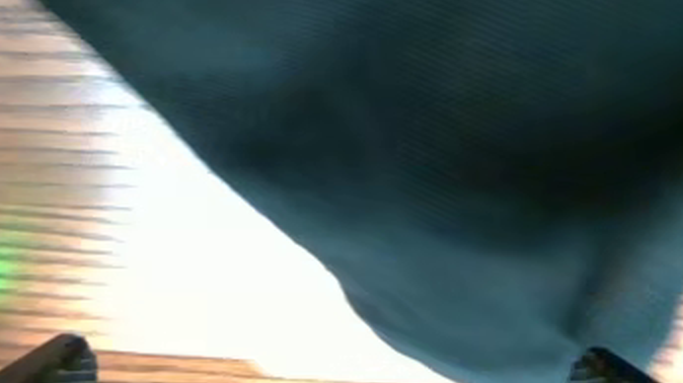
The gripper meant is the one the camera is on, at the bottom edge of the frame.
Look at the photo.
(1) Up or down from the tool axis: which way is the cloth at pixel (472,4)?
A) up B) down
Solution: A
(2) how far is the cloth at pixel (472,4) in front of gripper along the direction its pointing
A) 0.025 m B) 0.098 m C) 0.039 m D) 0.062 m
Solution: C
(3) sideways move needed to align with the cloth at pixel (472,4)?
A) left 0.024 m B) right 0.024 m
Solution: B
